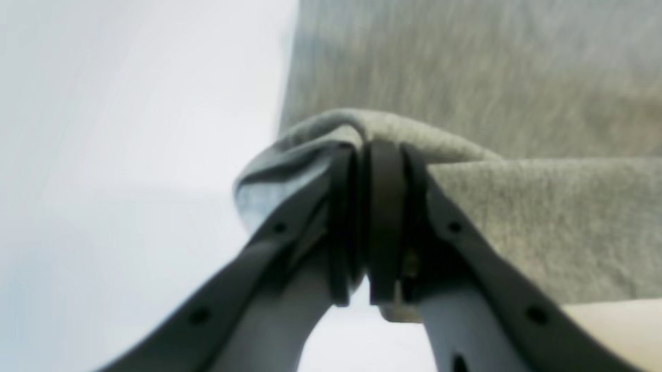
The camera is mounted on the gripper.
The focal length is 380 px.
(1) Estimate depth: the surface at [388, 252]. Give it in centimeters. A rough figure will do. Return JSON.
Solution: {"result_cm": 10}
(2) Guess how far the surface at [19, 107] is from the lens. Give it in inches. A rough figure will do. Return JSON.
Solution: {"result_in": 10}
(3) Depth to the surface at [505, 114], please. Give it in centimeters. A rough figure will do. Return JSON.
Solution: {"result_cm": 22}
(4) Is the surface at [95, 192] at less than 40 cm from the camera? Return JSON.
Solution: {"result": true}
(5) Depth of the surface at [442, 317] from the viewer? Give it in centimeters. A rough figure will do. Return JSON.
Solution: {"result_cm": 8}
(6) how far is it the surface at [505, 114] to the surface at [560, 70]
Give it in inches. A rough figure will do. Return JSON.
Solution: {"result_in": 2}
